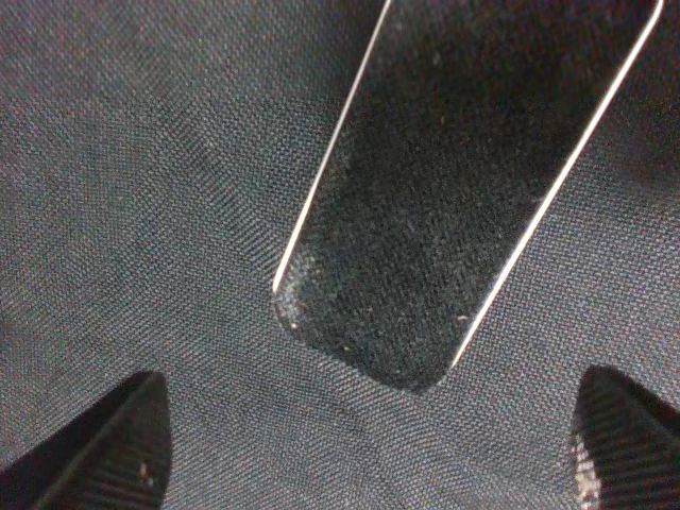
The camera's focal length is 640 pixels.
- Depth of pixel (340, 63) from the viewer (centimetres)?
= 18.3
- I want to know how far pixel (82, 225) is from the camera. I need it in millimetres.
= 226
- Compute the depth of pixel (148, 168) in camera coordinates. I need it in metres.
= 0.211
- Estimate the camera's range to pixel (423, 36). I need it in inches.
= 5.8
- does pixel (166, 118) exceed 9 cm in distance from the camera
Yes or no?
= Yes.
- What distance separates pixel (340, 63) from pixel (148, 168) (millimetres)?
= 73
